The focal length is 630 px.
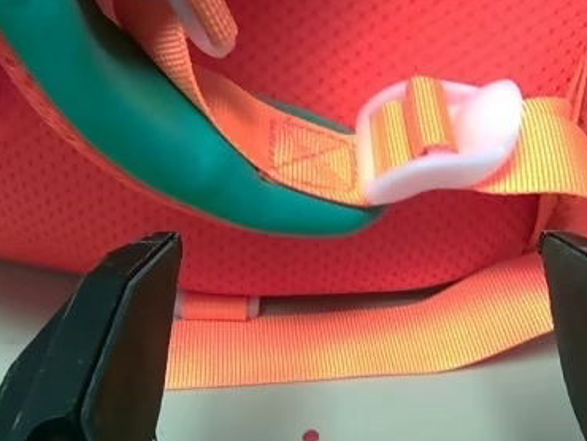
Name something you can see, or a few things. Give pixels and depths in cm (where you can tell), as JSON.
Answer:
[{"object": "orange strap", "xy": [352, 338], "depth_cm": 18.9}, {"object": "white buckle", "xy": [489, 129]}]

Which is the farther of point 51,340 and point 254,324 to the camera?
point 254,324

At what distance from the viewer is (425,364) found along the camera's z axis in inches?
7.22

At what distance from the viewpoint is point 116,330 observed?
0.297 feet

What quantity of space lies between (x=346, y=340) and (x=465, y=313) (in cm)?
3.8

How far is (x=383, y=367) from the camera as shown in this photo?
0.184 meters

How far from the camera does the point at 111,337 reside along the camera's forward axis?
0.089 meters

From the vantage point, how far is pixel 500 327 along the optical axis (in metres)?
0.185

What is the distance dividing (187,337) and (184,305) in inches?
0.41

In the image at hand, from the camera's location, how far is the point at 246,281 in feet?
0.626

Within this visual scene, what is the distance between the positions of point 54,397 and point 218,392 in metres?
0.099

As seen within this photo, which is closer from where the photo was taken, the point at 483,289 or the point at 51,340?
the point at 51,340

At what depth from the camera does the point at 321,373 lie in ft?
0.593

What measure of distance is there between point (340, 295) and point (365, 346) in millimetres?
21

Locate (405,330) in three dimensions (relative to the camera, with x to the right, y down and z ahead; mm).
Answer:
(34, 34, 189)

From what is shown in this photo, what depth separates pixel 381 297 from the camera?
0.205m

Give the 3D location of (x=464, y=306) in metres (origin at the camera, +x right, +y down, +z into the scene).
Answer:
(0.053, 0.027, 0.192)
